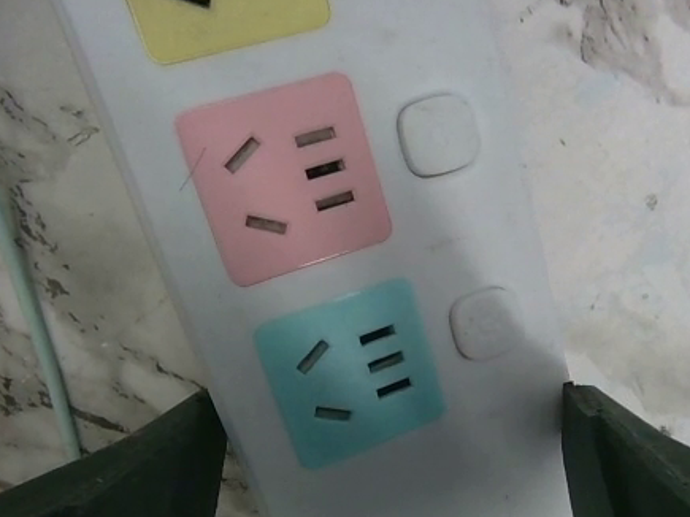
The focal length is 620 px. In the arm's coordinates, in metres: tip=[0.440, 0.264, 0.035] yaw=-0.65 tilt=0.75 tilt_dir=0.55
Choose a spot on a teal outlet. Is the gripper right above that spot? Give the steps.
Teal outlet: at (348, 371)
Where the gripper would land: (404, 401)
Gap right in the image ≈ -0.015 m
Gap up in the image ≈ 0.012 m
Image right, in the arm's axes = (cos(yaw), sin(yaw)) = (cos(-0.65), sin(-0.65)) = (0.796, -0.605)
Image up, in the arm's axes = (-sin(yaw), cos(yaw)) = (0.605, 0.796)
Move = gap right × image right + gap up × image up = -0.015 × (0.796, -0.605) + 0.012 × (0.605, 0.796) = (-0.005, 0.019) m
New position = tip + move = (0.440, 0.264) + (-0.005, 0.019) = (0.435, 0.283) m
Length of the move = √((-0.005)² + 0.019²) = 0.01965 m
Lined up (within 0.02 m)? 0.01965 < 0.02, so yes
